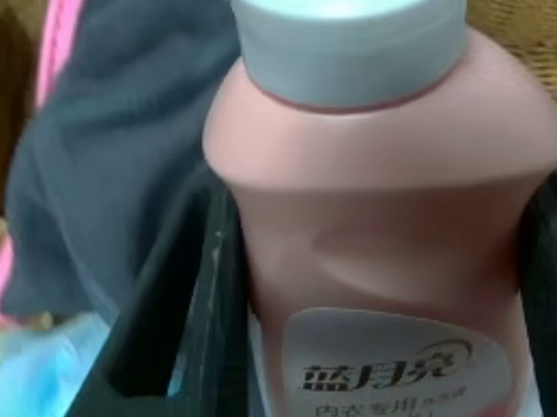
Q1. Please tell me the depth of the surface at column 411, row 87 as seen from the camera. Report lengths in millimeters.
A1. 89 mm.

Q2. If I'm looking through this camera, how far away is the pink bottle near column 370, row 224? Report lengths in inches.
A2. 3.7 in.

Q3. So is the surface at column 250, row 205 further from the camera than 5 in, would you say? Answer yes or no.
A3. No.

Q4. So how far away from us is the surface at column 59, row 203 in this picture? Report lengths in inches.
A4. 8.3 in.

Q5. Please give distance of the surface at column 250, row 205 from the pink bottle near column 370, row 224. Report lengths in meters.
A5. 0.017 m.

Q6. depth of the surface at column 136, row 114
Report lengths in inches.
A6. 9.6 in.

